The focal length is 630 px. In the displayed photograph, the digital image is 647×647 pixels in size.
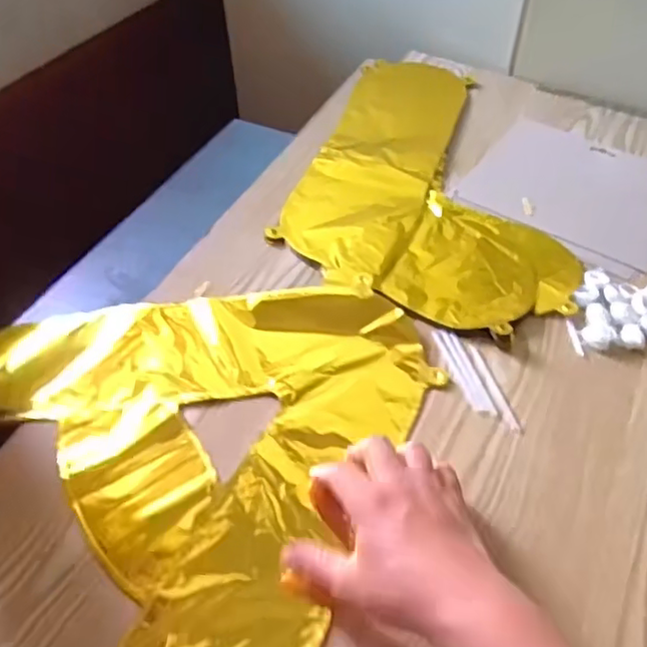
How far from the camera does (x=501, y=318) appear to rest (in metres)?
0.527

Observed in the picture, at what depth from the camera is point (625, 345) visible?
1.675 ft

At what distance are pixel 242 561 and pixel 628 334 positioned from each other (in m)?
0.351

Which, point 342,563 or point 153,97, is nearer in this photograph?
point 342,563

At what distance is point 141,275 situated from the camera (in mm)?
615

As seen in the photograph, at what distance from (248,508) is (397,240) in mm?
287

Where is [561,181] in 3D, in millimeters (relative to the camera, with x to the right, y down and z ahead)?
(249, -149, 660)

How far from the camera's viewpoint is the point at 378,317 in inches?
20.68

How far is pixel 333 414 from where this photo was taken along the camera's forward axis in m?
0.469

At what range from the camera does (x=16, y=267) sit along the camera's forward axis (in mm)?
942

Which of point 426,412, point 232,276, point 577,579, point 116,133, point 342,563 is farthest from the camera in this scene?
point 116,133

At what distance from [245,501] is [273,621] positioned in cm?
8.0

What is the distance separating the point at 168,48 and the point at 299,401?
0.785 meters

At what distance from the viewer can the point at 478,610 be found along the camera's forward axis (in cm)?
30.8

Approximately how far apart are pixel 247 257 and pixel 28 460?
0.256 meters

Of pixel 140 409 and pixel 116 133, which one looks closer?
pixel 140 409

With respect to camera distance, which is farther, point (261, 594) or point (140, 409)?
point (140, 409)

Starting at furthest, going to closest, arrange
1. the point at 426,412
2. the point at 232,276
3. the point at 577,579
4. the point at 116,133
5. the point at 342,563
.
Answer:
the point at 116,133
the point at 232,276
the point at 426,412
the point at 577,579
the point at 342,563

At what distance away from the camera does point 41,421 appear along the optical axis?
470 millimetres

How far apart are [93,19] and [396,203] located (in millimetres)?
632

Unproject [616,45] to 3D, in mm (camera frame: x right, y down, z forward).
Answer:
(398, -378, 855)

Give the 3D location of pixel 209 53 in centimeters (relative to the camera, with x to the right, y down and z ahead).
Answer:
(-19.5, -46.2, 107.8)

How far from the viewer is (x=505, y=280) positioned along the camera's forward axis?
561 mm
